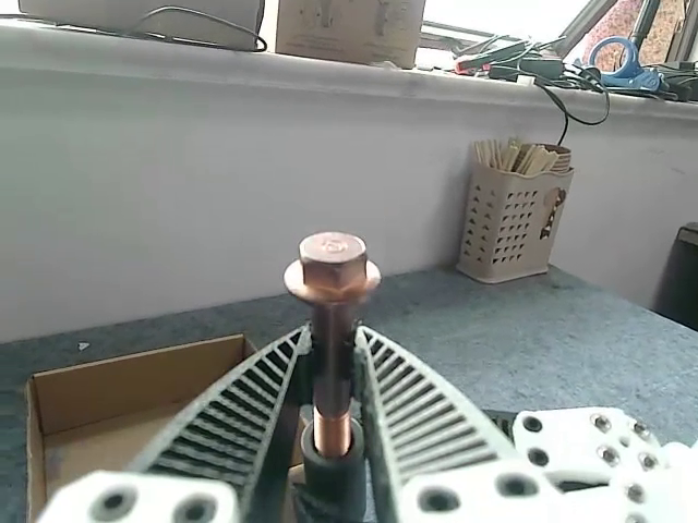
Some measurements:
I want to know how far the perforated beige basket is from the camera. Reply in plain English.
Approximately 643 millimetres.
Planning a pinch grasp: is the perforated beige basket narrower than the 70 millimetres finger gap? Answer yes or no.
no
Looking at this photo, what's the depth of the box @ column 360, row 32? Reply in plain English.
Roughly 534 millimetres.
